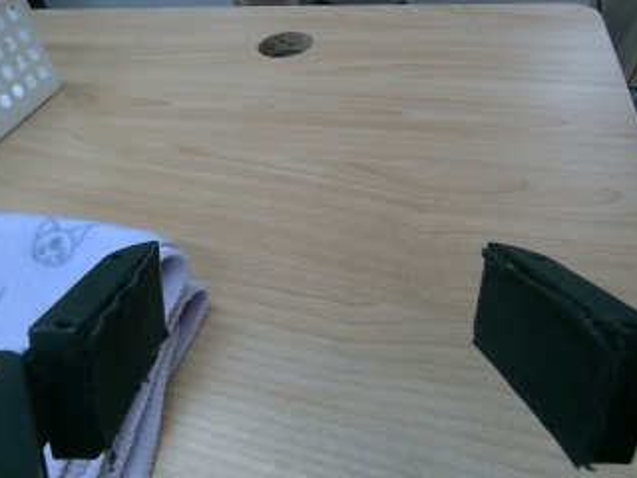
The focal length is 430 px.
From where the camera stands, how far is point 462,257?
0.688 feet

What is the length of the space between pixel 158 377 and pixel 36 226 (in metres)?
0.09

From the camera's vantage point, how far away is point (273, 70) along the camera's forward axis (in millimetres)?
346

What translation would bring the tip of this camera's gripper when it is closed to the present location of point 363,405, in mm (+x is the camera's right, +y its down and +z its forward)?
(17, 57, 53)

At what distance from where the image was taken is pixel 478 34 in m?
0.36

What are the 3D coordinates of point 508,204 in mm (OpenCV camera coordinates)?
(97, -18, 230)

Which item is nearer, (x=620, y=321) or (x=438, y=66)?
(x=620, y=321)

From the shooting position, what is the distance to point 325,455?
0.507 ft

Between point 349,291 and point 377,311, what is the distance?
16 millimetres

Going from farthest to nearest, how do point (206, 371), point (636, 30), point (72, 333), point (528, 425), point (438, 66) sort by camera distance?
point (636, 30) > point (438, 66) > point (206, 371) > point (528, 425) > point (72, 333)

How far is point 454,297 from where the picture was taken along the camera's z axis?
0.20 m

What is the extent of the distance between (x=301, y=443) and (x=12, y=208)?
233 mm

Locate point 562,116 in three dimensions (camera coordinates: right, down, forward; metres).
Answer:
(0.149, -0.075, 0.277)

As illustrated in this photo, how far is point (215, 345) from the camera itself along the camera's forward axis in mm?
186

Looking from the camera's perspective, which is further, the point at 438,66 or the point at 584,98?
the point at 438,66

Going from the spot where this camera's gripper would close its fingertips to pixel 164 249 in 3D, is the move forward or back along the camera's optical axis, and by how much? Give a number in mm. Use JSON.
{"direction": "forward", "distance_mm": 53}

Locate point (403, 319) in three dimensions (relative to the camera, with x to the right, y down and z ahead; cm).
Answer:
(3.6, 3.5, 18.9)

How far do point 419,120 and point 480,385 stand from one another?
17.7 centimetres

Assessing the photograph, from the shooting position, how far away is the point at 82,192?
0.863 ft

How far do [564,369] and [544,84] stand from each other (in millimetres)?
282

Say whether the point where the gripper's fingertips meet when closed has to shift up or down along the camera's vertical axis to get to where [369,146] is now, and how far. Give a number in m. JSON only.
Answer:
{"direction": "up", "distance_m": 0.064}

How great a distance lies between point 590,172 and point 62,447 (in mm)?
265

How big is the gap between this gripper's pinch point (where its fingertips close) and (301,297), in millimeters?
90

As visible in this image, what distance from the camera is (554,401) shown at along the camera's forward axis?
7.7 cm

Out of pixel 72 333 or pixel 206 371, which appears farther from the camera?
pixel 206 371

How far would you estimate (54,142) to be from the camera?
30.4 centimetres

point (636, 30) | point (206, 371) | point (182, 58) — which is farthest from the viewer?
point (636, 30)
